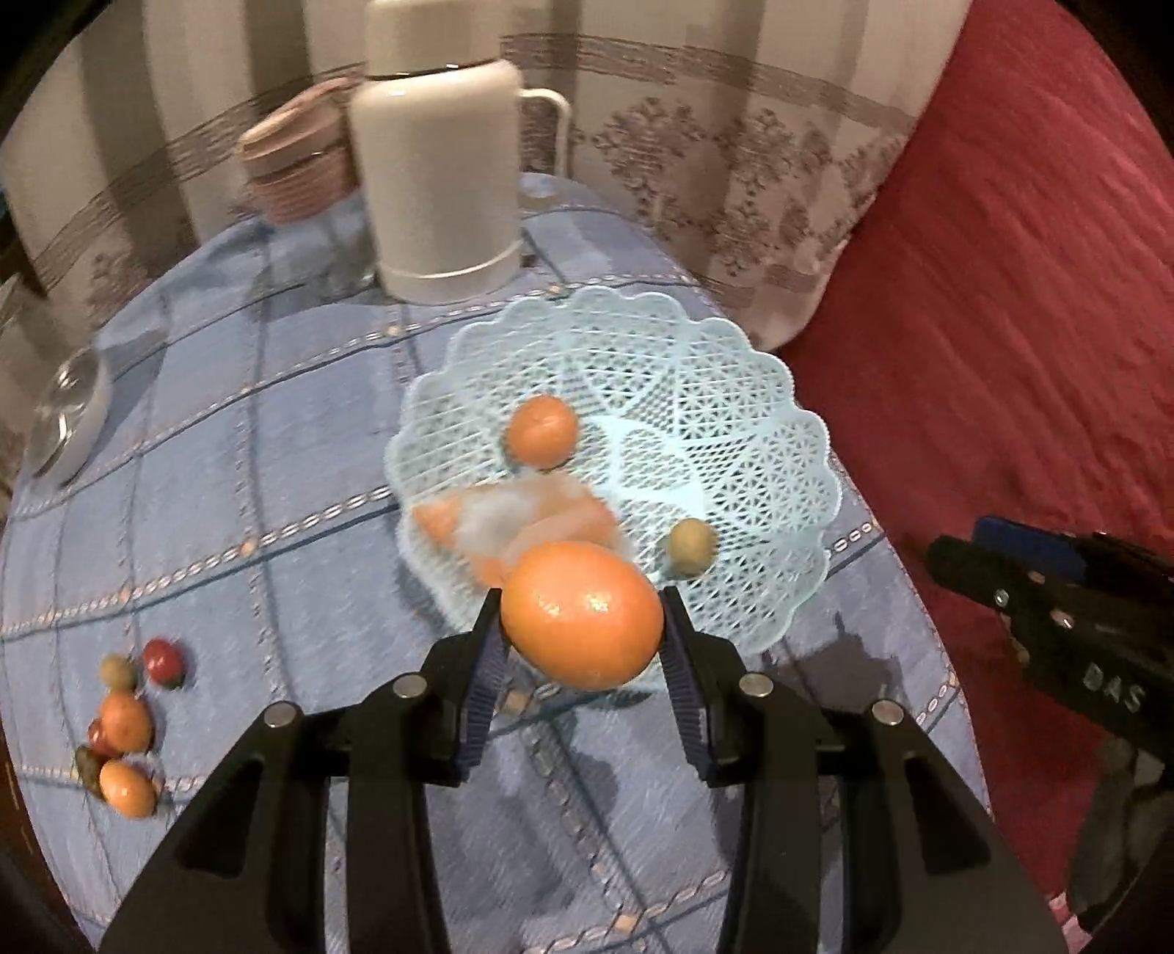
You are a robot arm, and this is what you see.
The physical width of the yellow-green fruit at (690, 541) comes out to 2.5 cm.
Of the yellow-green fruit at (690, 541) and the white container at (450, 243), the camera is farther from the white container.
